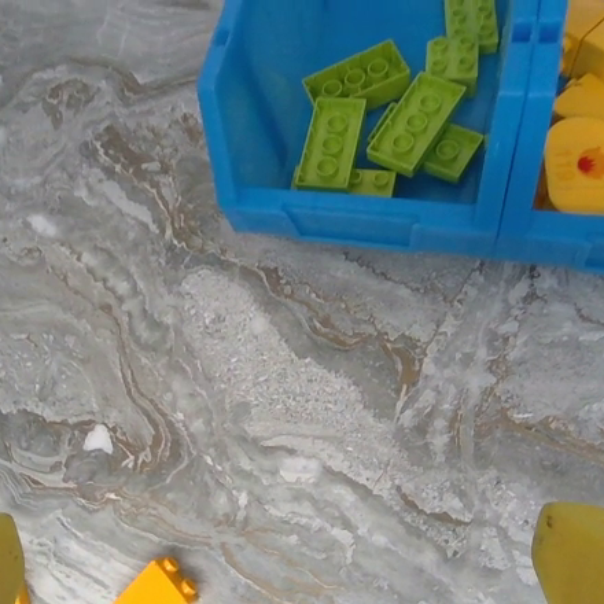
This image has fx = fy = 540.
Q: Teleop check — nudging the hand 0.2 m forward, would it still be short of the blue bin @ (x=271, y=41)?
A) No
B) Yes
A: B)
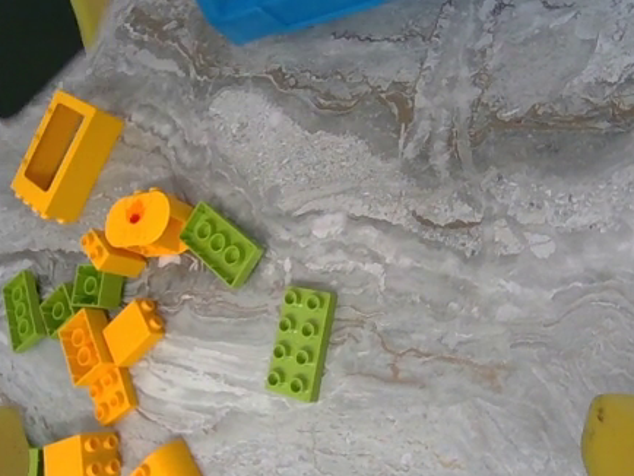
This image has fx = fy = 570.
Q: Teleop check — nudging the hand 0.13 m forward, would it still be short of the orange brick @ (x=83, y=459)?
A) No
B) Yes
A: B)
